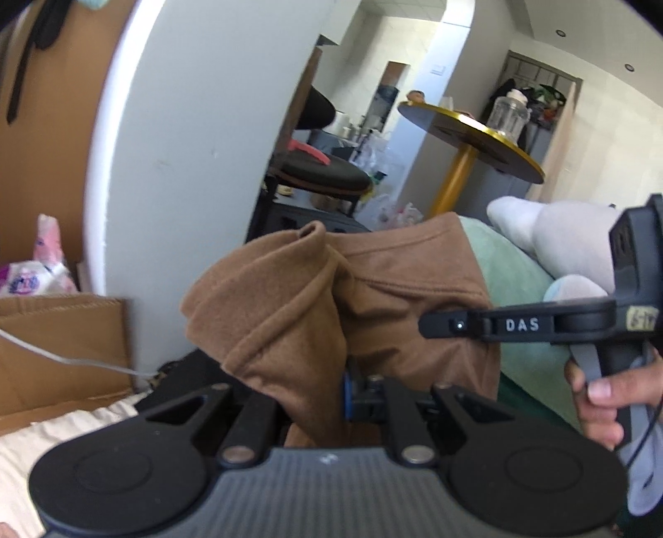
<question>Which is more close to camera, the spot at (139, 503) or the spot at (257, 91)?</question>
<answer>The spot at (139, 503).</answer>
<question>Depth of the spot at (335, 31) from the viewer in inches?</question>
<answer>Around 75.8 in.</answer>
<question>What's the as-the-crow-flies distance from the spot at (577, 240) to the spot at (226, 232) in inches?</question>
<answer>Around 19.9 in.</answer>
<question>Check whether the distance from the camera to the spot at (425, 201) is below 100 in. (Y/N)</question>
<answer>Y.</answer>
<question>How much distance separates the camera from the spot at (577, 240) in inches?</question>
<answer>Around 11.4 in.</answer>
